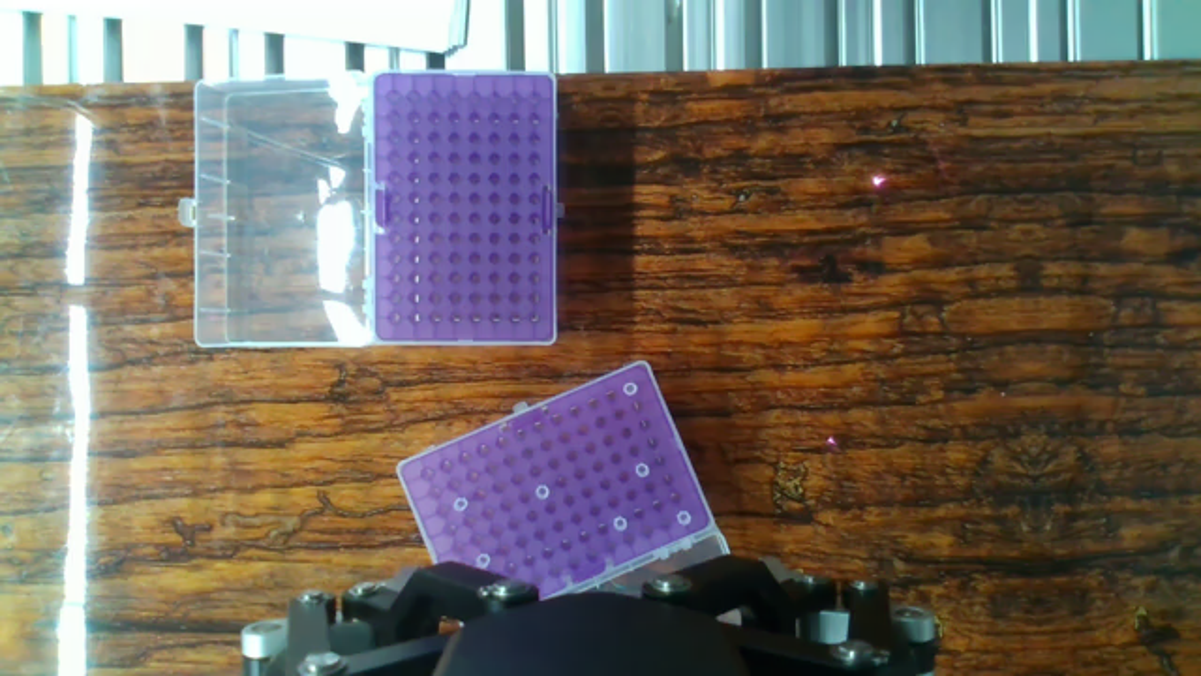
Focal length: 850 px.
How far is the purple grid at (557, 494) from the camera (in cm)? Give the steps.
Real span ~ 12.1 cm
Endpoints: (430, 548), (679, 443)
Span in pixels = sqrt((679 - 430)**2 + (548 - 443)**2) = 270 px
Depth = focal length * real span / span in pixels = 850 * 12.1 / 270 = 38.1 cm
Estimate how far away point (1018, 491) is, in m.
0.43
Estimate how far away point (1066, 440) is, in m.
0.43
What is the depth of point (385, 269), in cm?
38.2
